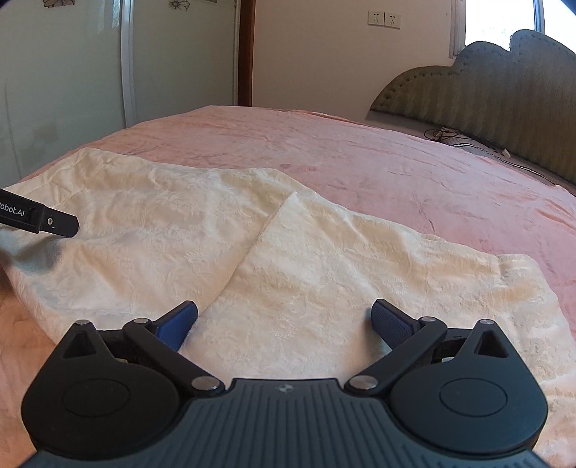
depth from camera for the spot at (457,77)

869 millimetres

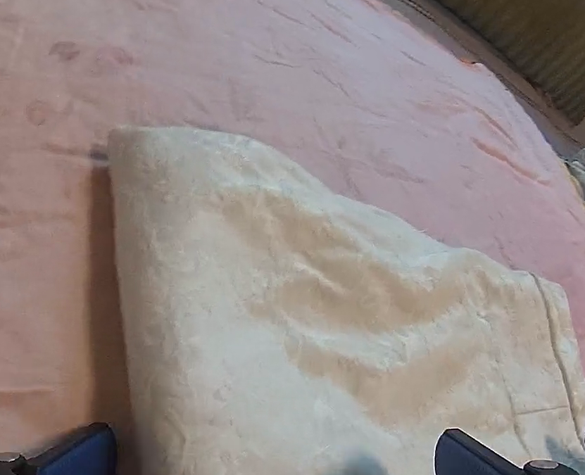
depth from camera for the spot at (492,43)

1555 millimetres

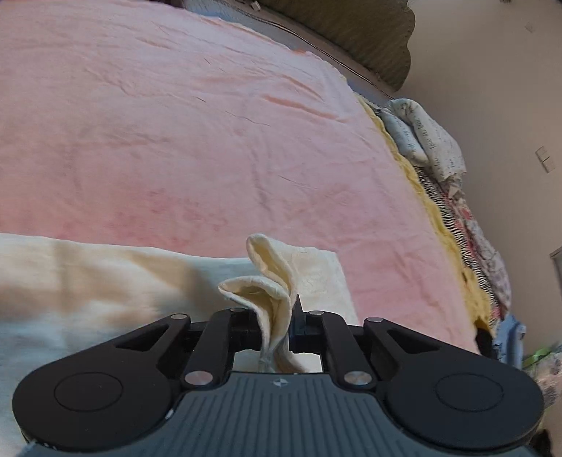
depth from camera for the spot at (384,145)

524 millimetres

